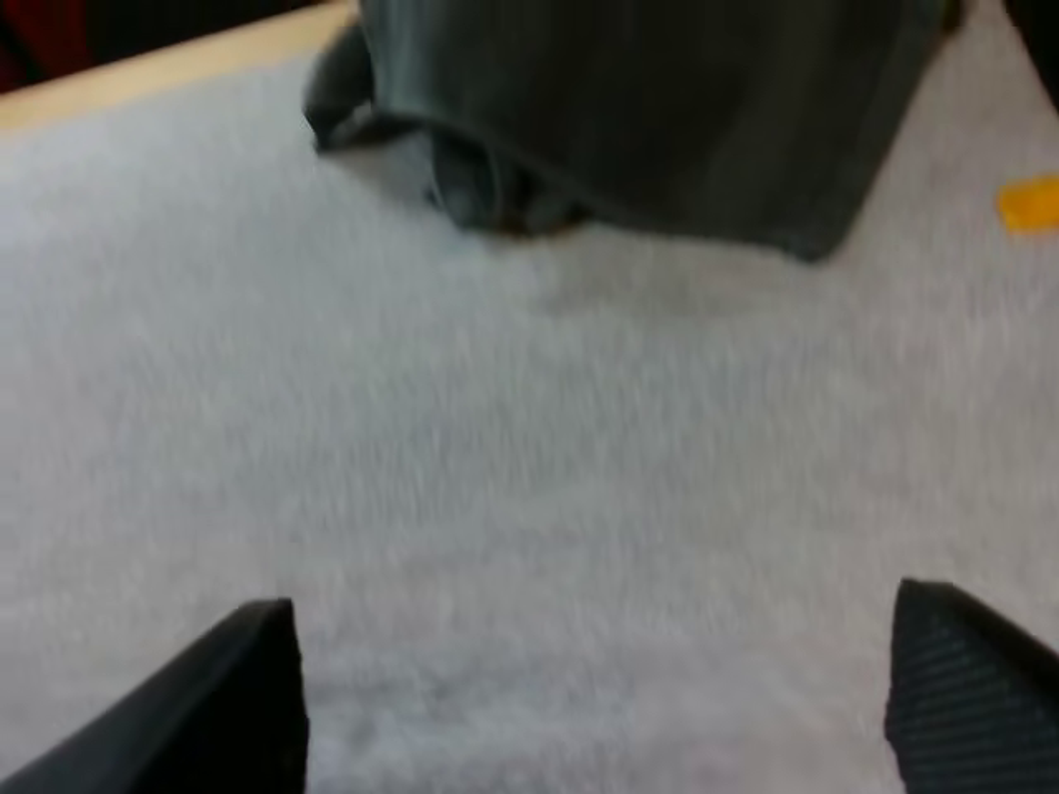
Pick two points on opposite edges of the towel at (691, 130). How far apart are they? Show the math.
True size: about 26.6 cm
Opposite edges: (313, 130), (897, 130)
Size in the image = 897 - 313 = 584 px
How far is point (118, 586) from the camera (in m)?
0.37
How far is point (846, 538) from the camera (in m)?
0.31
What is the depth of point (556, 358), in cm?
38.2
